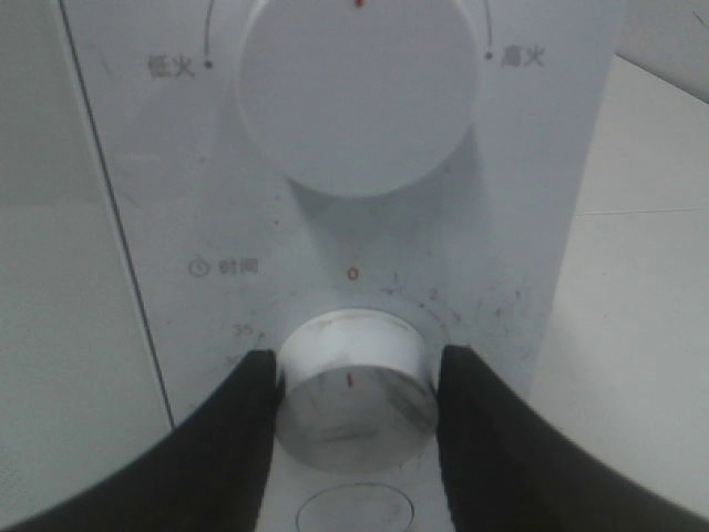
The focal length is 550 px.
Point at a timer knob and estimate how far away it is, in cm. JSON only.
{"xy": [356, 416], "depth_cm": 11.9}
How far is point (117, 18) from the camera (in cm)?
9.2
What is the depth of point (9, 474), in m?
0.150
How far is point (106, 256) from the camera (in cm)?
11.6
